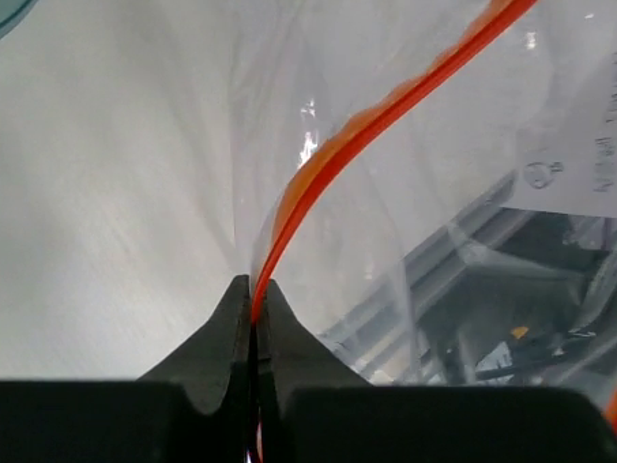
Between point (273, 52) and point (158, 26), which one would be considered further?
point (273, 52)

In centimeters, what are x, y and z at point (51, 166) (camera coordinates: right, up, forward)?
(-15.2, 3.8, 30.1)

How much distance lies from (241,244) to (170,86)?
0.385ft

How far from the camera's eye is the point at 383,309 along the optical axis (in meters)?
0.448

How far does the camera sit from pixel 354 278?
1.429 feet

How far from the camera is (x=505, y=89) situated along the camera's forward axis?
0.510 meters

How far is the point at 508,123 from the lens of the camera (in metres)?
0.514

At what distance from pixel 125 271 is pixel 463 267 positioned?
11.77 inches

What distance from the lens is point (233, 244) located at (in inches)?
14.38

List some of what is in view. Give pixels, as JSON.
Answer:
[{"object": "red-orange zipper", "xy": [399, 109]}]

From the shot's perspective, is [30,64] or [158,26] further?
[158,26]

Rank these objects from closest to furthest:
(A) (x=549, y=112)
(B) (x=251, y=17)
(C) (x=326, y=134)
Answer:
(B) (x=251, y=17), (C) (x=326, y=134), (A) (x=549, y=112)

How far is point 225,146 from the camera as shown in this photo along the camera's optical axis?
356mm

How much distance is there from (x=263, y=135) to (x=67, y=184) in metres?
0.142

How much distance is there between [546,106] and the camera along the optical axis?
540mm

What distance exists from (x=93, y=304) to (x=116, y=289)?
1.6 centimetres

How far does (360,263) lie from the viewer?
43.8cm

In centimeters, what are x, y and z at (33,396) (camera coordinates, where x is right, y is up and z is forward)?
(-1.7, -1.0, 3.2)
